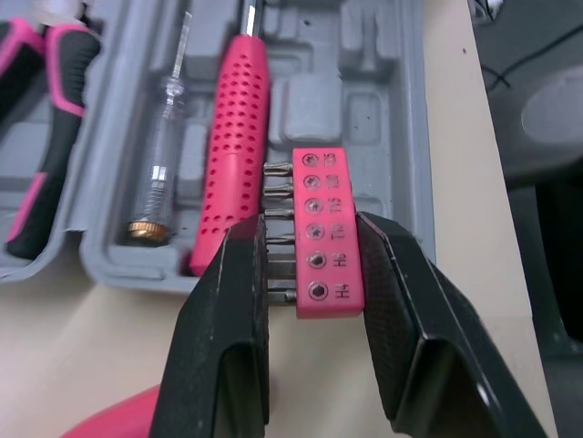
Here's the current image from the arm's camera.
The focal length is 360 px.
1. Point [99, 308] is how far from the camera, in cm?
Point [99, 308] sits about 13.7 cm away.
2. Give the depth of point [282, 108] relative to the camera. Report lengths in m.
Around 0.144 m.
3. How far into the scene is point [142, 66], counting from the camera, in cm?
14.7 cm, roughly.
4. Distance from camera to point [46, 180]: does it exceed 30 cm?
no
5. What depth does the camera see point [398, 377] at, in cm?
Roughly 6.2 cm from the viewpoint.
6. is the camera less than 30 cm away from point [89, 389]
yes
